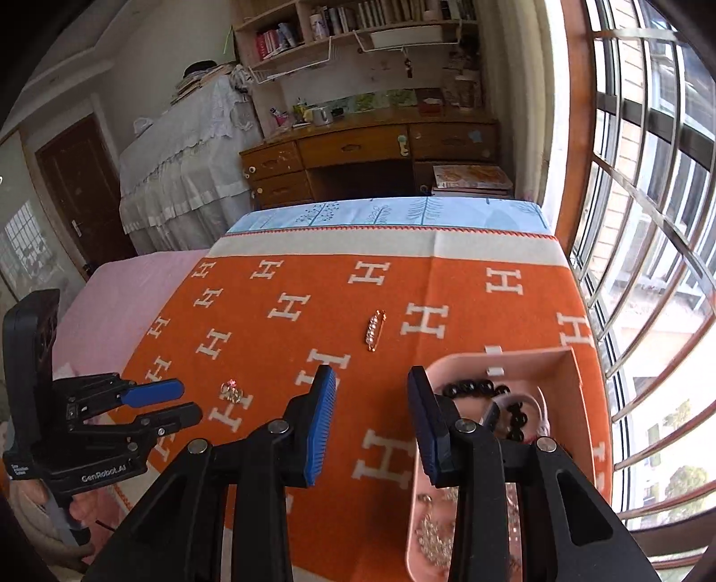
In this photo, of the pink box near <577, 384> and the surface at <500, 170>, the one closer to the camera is the pink box near <577, 384>.
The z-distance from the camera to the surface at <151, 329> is 38 cm.
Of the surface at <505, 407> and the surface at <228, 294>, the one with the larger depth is the surface at <228, 294>.
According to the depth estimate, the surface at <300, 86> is 121 cm from the camera.
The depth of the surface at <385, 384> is 25 cm.
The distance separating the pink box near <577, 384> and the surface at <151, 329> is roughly 60 cm.
